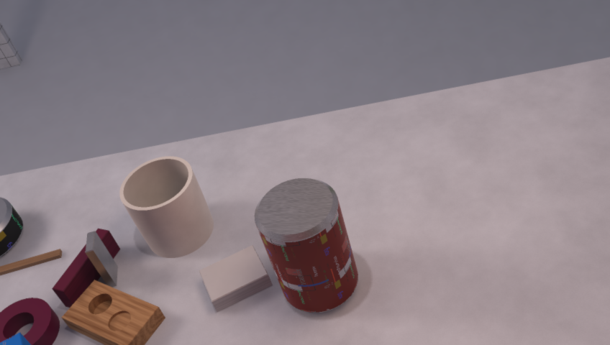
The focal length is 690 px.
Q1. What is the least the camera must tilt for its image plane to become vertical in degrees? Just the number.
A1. 42

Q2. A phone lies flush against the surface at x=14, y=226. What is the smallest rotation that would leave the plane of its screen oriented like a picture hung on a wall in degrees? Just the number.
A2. 0

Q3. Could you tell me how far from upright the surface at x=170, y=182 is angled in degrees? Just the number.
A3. 1

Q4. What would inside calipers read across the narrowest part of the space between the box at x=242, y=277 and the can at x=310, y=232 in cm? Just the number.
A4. 1.1

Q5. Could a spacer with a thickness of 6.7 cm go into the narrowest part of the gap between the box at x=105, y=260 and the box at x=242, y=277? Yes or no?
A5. yes

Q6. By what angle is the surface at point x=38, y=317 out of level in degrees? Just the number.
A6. 0

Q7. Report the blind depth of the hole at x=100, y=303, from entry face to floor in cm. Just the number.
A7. 1.2

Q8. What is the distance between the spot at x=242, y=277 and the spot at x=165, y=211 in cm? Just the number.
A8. 10.1

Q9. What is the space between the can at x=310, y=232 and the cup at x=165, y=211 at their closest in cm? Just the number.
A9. 10.7

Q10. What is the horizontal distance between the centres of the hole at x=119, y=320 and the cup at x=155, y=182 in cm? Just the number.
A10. 12.9

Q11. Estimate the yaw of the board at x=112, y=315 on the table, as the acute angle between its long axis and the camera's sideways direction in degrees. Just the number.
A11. 31

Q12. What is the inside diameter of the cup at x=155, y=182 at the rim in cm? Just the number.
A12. 7.0

